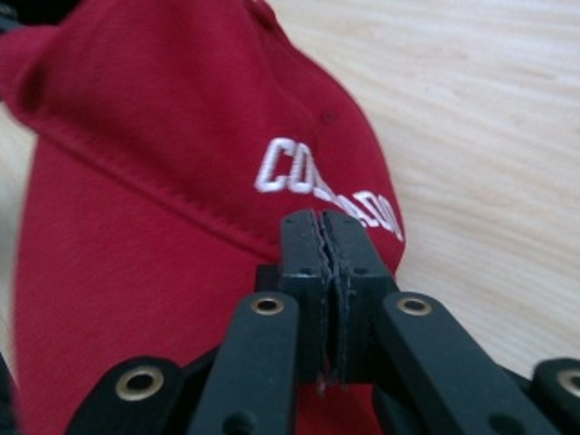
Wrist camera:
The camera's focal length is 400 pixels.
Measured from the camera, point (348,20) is 0.430 meters away.
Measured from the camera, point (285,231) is 0.100 meters away.
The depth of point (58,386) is 0.107 meters.
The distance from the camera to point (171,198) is 0.143 meters.
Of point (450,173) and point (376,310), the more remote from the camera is point (450,173).
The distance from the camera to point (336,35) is 0.415 meters.
